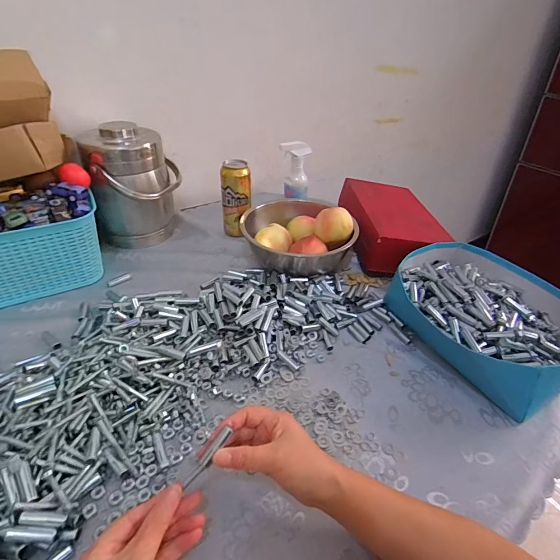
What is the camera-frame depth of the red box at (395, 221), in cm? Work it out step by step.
Edge pixels: (345, 179), (395, 269)
True size parallel to the image plane ≈ 24.6 cm
Apparent size = √((395 - 345)² + (269 - 179)²) = 103 px
Focal length ≈ 360 px
Depth = focal length · true size / apparent size = 360 · 24.6 / 103 = 86.0 cm
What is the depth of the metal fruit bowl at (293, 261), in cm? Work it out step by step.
Edge pixels: (241, 231), (358, 231)
True size parallel to the image plane ≈ 24.4 cm
Apparent size = 358 - 241 = 117 px
Depth = focal length · true size / apparent size = 360 · 24.4 / 117 = 75.1 cm
